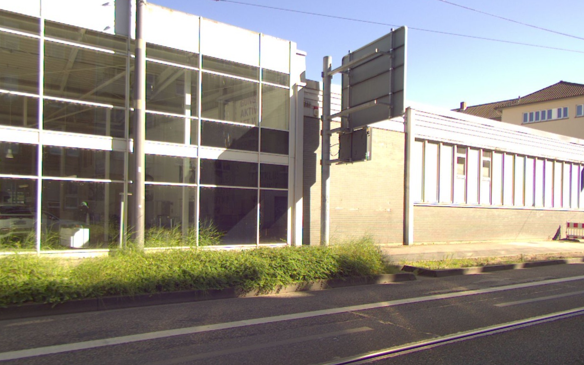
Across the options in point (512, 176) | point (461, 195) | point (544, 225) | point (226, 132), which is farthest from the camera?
point (544, 225)

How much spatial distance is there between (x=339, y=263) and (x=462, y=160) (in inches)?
547

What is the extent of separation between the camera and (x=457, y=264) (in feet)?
36.7

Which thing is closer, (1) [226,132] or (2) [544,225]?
(1) [226,132]

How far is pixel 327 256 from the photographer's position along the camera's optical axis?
8832 mm

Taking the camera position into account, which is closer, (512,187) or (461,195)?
(461,195)

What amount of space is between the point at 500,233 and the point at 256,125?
15218 millimetres

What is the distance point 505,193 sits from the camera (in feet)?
75.8

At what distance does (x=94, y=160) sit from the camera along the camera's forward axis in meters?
27.7

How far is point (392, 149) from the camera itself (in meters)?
17.6

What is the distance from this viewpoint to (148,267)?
6.80m

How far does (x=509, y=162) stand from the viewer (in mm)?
22994

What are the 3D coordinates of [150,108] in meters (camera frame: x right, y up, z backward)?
(-4.10, 2.06, -11.68)

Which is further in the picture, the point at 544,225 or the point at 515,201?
the point at 544,225

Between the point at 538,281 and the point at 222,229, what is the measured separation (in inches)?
379

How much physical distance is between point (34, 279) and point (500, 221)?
22.0 m

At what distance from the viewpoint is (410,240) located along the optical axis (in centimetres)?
1801

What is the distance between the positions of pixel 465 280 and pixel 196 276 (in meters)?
6.00

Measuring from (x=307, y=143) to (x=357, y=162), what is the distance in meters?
2.58

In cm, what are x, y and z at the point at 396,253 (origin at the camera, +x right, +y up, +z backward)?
(329, -217, -1323)

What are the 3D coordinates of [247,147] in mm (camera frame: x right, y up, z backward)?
(-1490, 1103, -13585)

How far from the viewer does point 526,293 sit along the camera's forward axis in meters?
7.90

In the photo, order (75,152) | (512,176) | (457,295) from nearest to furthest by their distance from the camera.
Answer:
1. (457,295)
2. (512,176)
3. (75,152)
